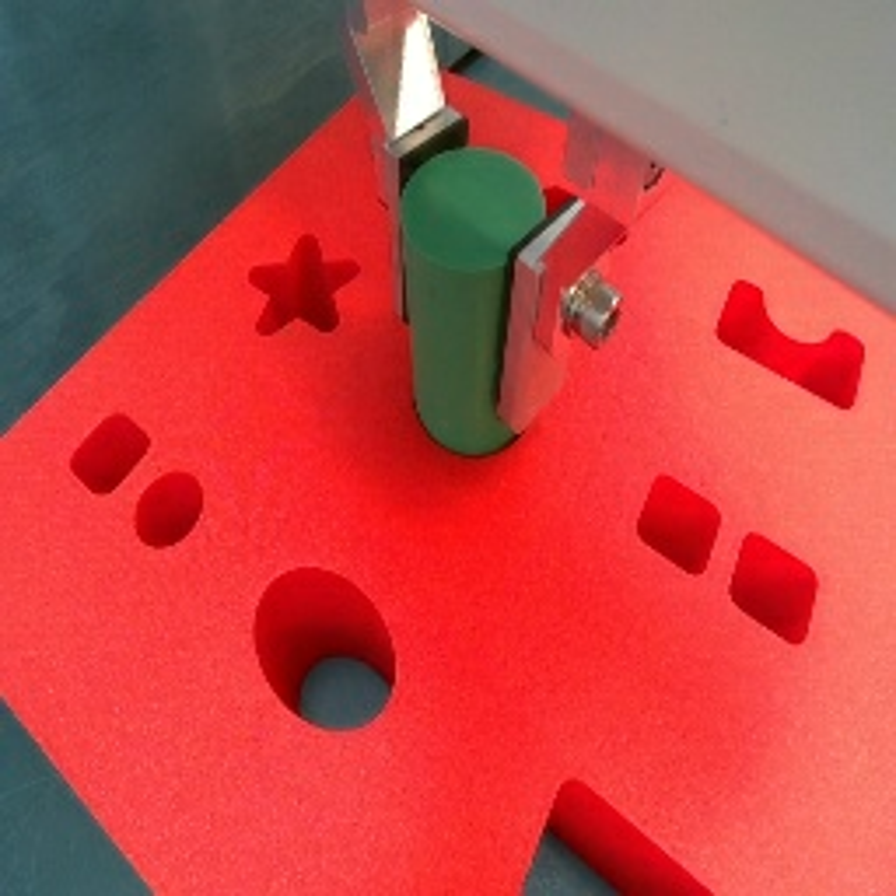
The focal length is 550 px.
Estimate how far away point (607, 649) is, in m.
0.128
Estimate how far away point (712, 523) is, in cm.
14.6
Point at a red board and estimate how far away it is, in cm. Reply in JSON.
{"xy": [666, 610], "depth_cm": 13.3}
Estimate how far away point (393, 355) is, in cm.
16.8
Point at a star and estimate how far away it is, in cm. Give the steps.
Pixel: (302, 288)
Edges: (257, 286), (348, 281)
Size in the image = sqrt((348 - 257)^2 + (286 - 281)^2) = 91 px
Real size ≈ 3.1 cm
Depth = focal length * real size / size in the image = 550 * 3.1 / 91 = 18.7 cm
